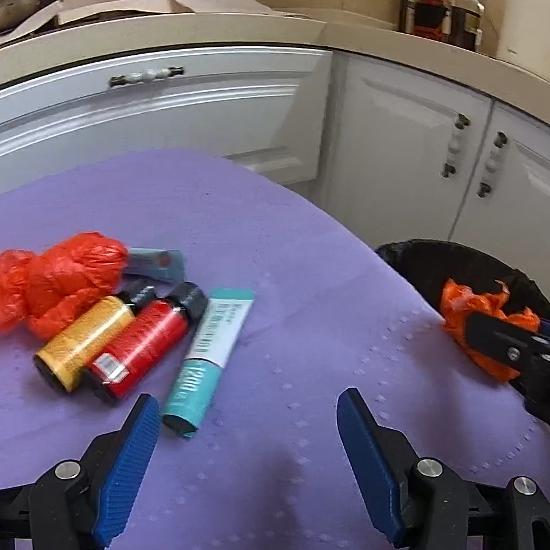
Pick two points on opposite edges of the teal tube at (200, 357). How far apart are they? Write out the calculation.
Actual size: about 1.7 cm
Edge pixels: (188, 352), (224, 367)
Size in pixels = sqrt((224 - 188)^2 + (367 - 352)^2) = 39 px
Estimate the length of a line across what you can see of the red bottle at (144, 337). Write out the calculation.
Actual size: about 2.1 cm
Edge pixels: (130, 323), (162, 356)
Size in pixels = sqrt((162 - 130)^2 + (356 - 323)^2) = 46 px
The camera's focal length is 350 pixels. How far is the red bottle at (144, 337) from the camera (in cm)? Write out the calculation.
Distance from the camera = focal length * actual size / size in pixels = 350 * 2.1 / 46 = 16.0 cm
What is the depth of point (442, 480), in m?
0.067
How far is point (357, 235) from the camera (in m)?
0.781
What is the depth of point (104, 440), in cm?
8.9
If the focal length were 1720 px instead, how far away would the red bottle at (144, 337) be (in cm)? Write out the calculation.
Distance from the camera = focal length * actual size / size in pixels = 1720 * 2.1 / 46 = 78.5 cm
